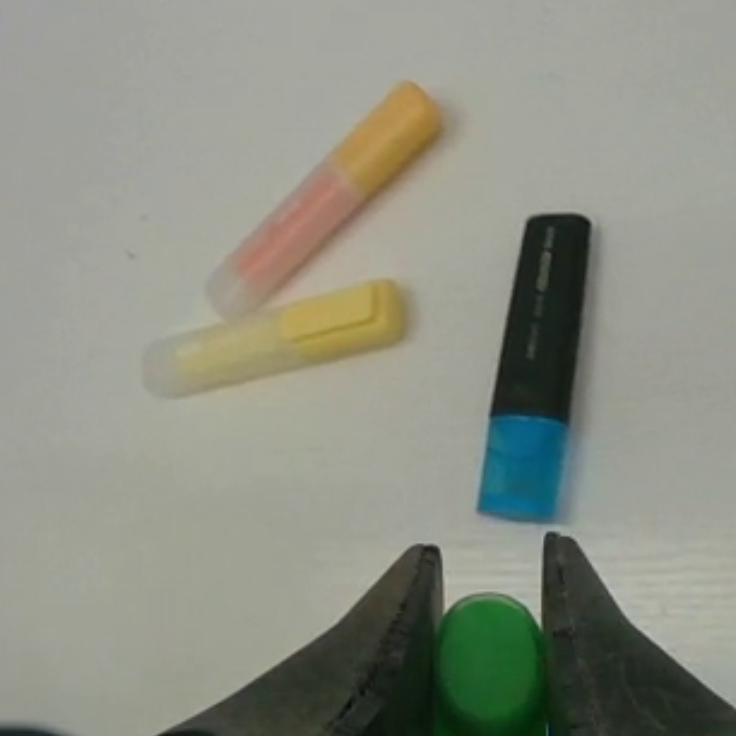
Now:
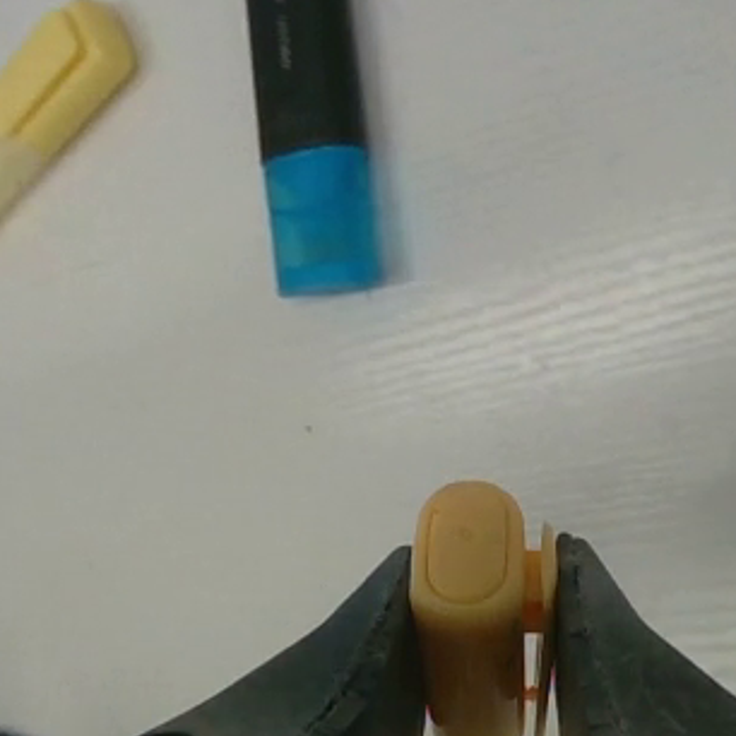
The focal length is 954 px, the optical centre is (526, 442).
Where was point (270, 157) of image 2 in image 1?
[497, 413]
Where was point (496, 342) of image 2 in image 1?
[630, 586]
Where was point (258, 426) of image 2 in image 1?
hidden
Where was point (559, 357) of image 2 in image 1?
[676, 608]
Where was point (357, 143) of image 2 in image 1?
[563, 421]
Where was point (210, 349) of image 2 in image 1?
[395, 536]
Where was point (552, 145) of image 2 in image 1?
[705, 459]
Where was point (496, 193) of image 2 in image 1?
[656, 481]
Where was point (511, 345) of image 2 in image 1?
[641, 591]
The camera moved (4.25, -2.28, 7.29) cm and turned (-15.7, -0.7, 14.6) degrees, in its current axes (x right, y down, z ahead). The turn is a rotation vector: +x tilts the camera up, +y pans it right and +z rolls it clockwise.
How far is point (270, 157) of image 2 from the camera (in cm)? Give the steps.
Same point in image 1: (497, 413)
Lens distortion: small
With the camera's turn undone = (497, 413) rotated by (15.7, 0.7, -14.6) degrees = (467, 153)
Disparity in x = 467 - 270 = 197 px
Pixels from centre = 467 - 526 = -59 px
Depth = (focal length * move right - pixels from centre * move ahead) / disparity = (954 * 4.25 - (-59) * 7.29) / 197 = (4054.5 - (-430.11)) / 197 = 4484.61 / 197 = 22.8 cm
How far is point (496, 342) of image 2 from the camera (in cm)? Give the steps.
Same point in image 1: (630, 586)
Lens distortion: small
With the camera's turn undone = (630, 586) rotated by (15.7, 0.7, -14.6) degrees = (641, 293)
Disparity in x = 641 - 496 = 145 px
Pixels from centre = 641 - 526 = 115 px
Depth = (focal length * move right - pixels from centre * move ahead) / disparity = (954 * 4.25 - 115 * 7.29) / 145 = (4054.5 - 838.35) / 145 = 3216.15 / 145 = 22.2 cm
